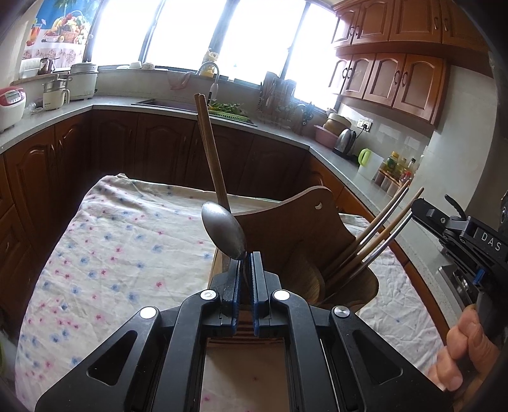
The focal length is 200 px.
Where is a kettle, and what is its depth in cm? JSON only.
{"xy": [346, 139], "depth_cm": 121.1}
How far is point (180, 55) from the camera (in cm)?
130.3
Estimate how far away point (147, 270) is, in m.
0.236
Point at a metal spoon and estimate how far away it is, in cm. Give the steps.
Position in the image: (224, 230)
Opposite edges: (211, 239), (238, 222)
Size in pixels = sqrt((238 - 211)^2 + (239 - 222)^2) = 32 px
Real size: about 1.8 cm
Distance from the camera = focal length * real size / size in pixels = 200 * 1.8 / 32 = 11.2 cm
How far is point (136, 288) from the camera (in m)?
0.208
